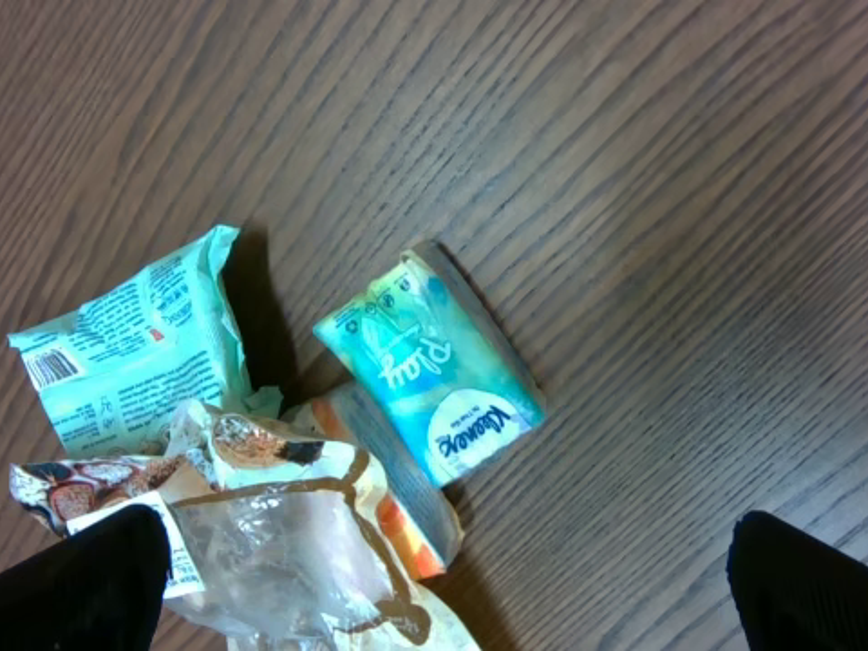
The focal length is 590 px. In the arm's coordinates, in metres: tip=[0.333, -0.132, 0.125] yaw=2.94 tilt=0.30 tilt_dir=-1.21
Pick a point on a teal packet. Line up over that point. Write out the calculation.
Teal packet: at (123, 344)
Spot straight below the gripper: (505, 375)
Gap right in the image ≈ -0.150 m
Gap up in the image ≈ 0.003 m
Image right, in the arm's axes = (cos(yaw), sin(yaw)) = (cos(2.94), sin(2.94)) = (-0.980, 0.200)
Image up, in the arm's axes = (-sin(yaw), cos(yaw)) = (-0.200, -0.980)
Move = gap right · image right + gap up · image up = -0.150 · (-0.980, 0.200) + 0.003 · (-0.200, -0.980) = (0.146, -0.033) m
Target = tip + move = (0.333, -0.132) + (0.146, -0.033) = (0.479, -0.165) m
Length of the move = √(0.146² + (-0.033)²) = 0.150 m
Lined up before moving (within 0.02 m)? 0.150 ≥ 0.02, so no
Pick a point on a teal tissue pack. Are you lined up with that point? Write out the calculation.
Teal tissue pack: at (429, 391)
Spot straight below the gripper: (505, 375)
Gap right in the image ≈ -0.026 m
Gap up in the image ≈ -0.006 m
Image right, in the arm's axes = (cos(yaw), sin(yaw)) = (cos(2.94), sin(2.94)) = (-0.980, 0.200)
Image up, in the arm's axes = (-sin(yaw), cos(yaw)) = (-0.200, -0.980)
Move = gap right · image right + gap up · image up = -0.026 · (-0.980, 0.200) + (-0.006) · (-0.200, -0.980) = (0.027, 0.001) m
Target = tip + move = (0.333, -0.132) + (0.027, 0.001) = (0.360, -0.131) m
Length of the move = √(0.027² + 0.001²) = 0.027 m
Lined up (within 0.02 m)? 0.027 ≥ 0.02, so no
